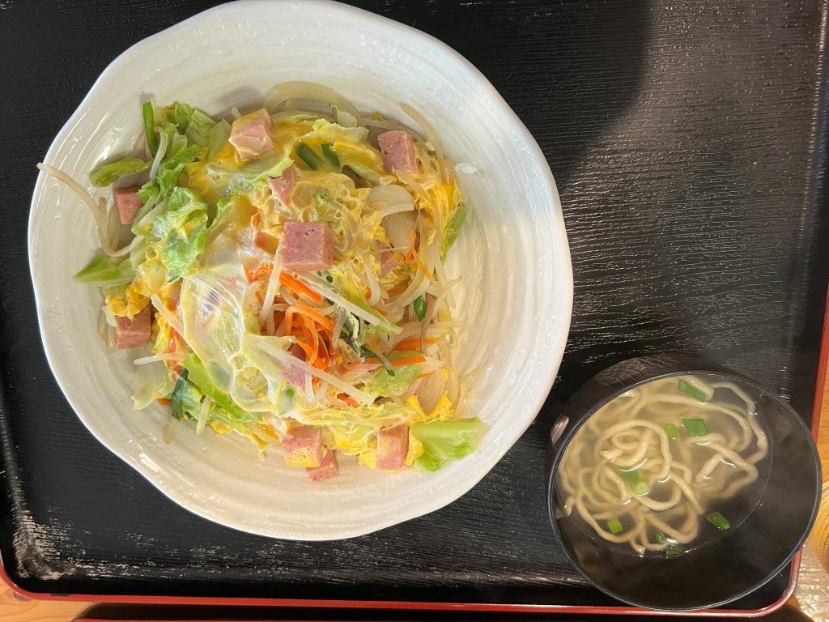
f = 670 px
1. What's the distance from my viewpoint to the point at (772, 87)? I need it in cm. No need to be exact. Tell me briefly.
30 cm, roughly.
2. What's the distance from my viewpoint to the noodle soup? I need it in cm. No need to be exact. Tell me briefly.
32 cm, roughly.
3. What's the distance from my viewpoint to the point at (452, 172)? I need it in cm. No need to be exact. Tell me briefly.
28 cm, roughly.
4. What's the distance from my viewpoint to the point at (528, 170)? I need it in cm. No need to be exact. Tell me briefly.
27 cm, roughly.
